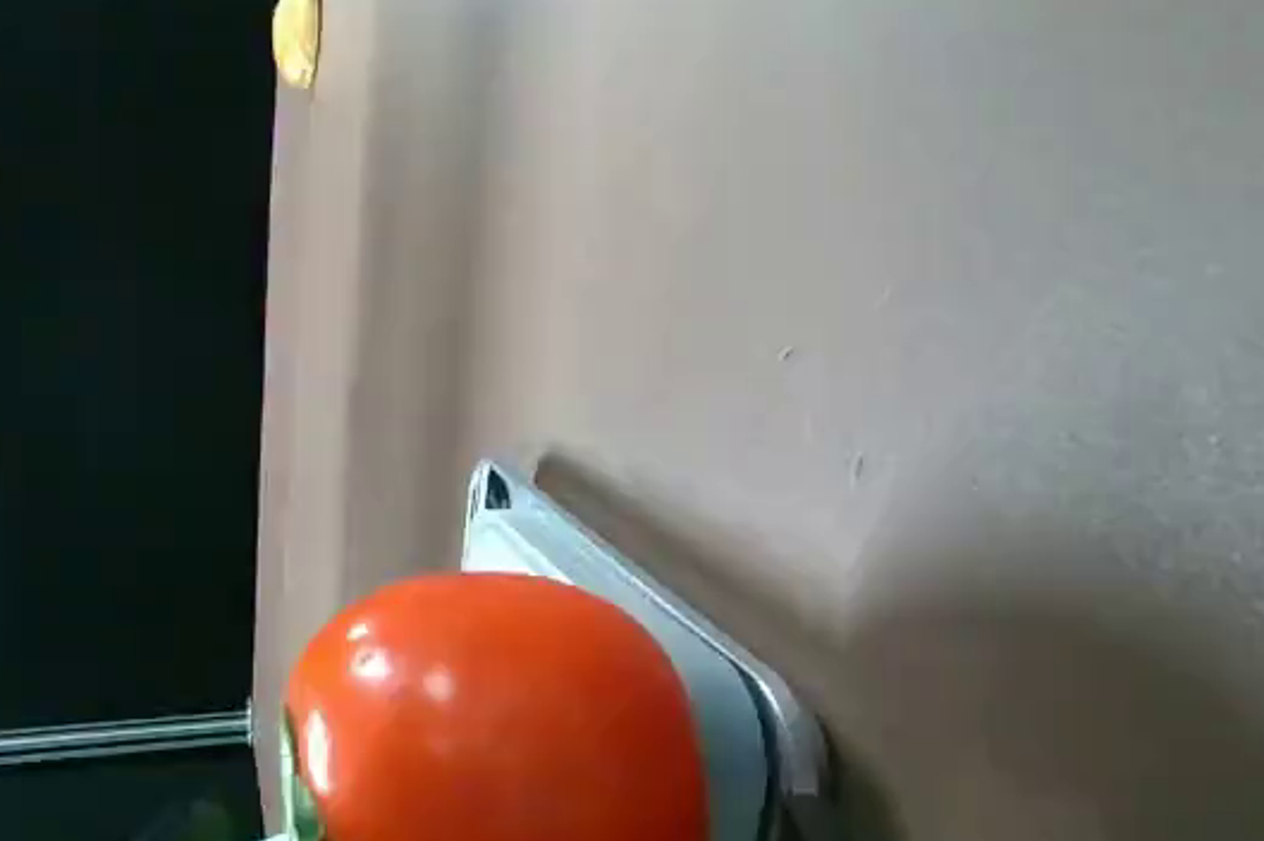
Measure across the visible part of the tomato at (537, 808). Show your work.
Actual size ≈ 5.6 cm
Edge pixels: (316, 808), (706, 808)
Size in the image = 706 - 316 = 390 px
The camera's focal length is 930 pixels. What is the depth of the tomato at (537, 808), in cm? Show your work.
Depth = focal length × actual size / size in the image = 930 × 5.6 / 390 = 13.4 cm
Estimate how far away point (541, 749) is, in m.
0.129
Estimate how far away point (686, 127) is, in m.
0.239
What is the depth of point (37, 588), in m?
1.290
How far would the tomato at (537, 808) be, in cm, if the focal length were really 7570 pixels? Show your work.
Depth = focal length × actual size / size in the image = 7570 × 5.6 / 390 = 108.7 cm
